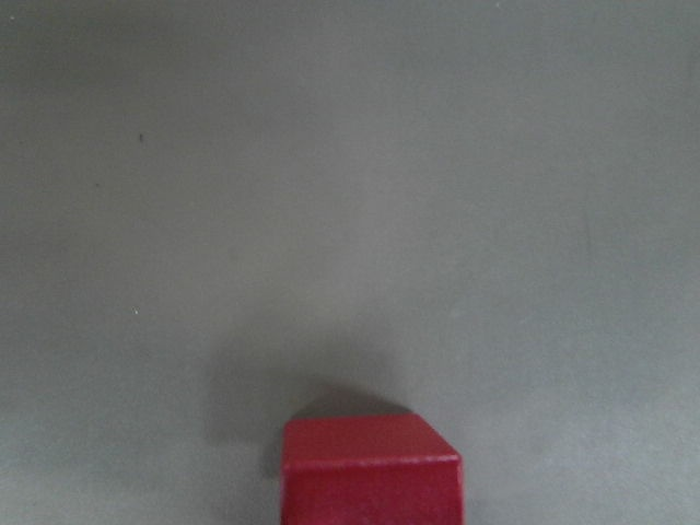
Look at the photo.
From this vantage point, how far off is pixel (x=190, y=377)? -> 18.0 centimeters
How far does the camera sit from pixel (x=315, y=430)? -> 16.7 centimeters
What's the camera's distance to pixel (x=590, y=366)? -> 19.8 centimeters
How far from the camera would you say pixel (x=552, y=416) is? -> 19.5 centimeters
